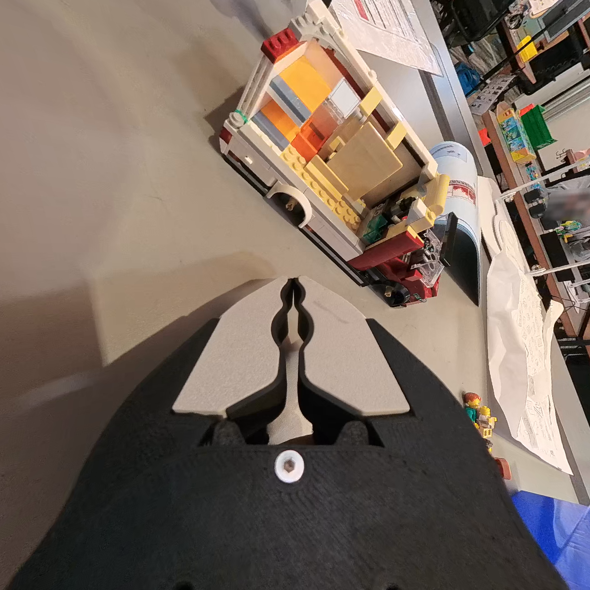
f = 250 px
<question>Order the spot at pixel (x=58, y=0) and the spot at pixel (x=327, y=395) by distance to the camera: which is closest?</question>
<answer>The spot at pixel (x=327, y=395)</answer>
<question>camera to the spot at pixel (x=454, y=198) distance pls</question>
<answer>9.3 inches</answer>
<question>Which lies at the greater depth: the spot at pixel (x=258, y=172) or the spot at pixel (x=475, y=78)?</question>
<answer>The spot at pixel (x=475, y=78)</answer>
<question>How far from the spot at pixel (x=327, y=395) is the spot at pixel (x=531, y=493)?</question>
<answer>15.1 inches</answer>
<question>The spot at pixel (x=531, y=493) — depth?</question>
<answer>10.9 inches</answer>
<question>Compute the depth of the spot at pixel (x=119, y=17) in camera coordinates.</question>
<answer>5.4 inches</answer>
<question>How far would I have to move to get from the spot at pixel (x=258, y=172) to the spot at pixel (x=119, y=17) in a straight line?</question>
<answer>4.4 inches</answer>
